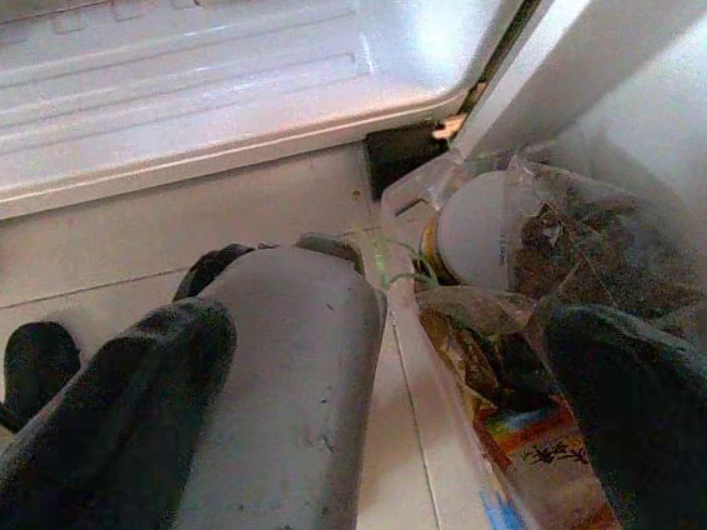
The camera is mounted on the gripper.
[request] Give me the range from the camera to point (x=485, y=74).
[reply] Roughly 36.6 cm.
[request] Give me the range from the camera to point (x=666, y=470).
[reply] Roughly 6.9 cm.
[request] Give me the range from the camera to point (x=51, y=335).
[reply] Roughly 51.2 cm.
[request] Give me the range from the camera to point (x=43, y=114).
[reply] Roughly 41.6 cm.
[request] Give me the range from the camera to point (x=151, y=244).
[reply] Roughly 52.2 cm.
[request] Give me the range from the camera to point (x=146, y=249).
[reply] Roughly 52.3 cm.
